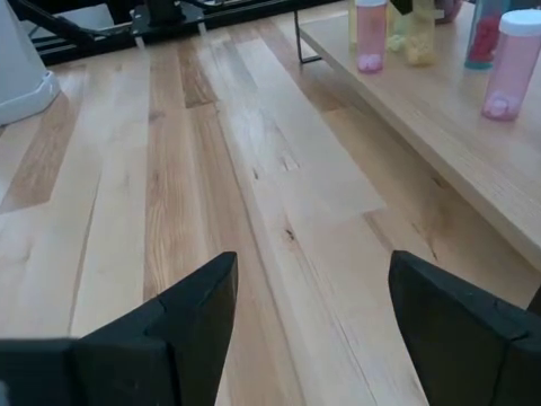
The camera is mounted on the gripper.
Is the small yellow bottle at (419, 27) sitting left or right of the fingertips?
[a] right
[b] left
a
How would the gripper need to translate, in its own coordinates, for its tips to touch the pink bottle at (367, 26)?
[a] left by 59 mm, down by 88 mm, forward by 234 mm
[b] right by 59 mm, up by 88 mm, forward by 234 mm
[c] right by 59 mm, down by 88 mm, forward by 234 mm
[d] left by 59 mm, up by 88 mm, forward by 234 mm
b
What is the projected distance from the fingertips to the small yellow bottle at (419, 27) along the approach direction?
[a] 244 mm
[b] 391 mm
a
